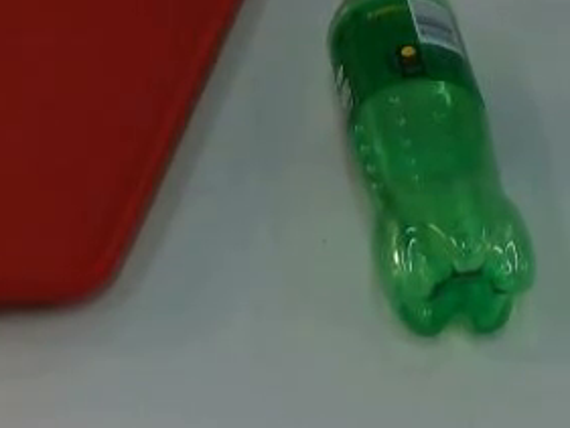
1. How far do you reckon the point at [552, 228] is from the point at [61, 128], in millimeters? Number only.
231
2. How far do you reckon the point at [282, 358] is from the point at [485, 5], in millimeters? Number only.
247
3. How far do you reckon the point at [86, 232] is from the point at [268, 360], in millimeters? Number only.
106
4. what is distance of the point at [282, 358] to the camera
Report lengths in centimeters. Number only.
48.8
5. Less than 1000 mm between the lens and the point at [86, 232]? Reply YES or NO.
YES
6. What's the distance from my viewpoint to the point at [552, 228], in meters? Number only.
0.528
